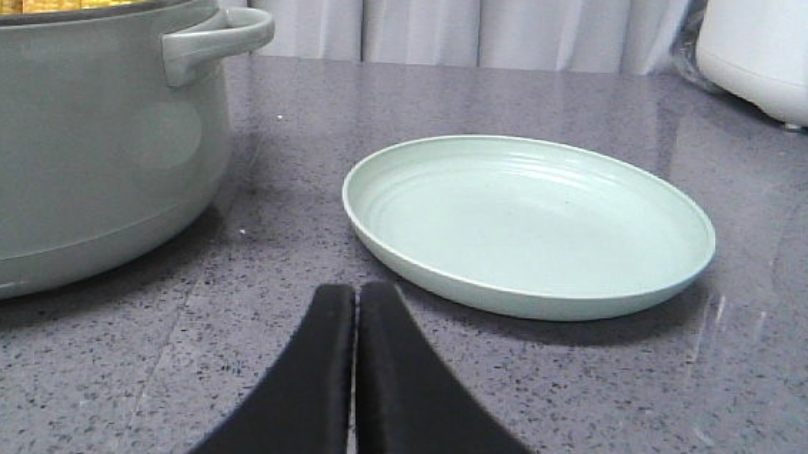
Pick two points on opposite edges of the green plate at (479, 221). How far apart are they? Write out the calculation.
Real size ≈ 18.6 cm
Edges: (343, 202), (712, 254)
Size in pixels = √((712 - 343)² + (254 - 202)²) = 373 px
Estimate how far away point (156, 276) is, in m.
0.361
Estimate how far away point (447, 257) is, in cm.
37.7
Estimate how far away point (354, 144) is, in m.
0.546
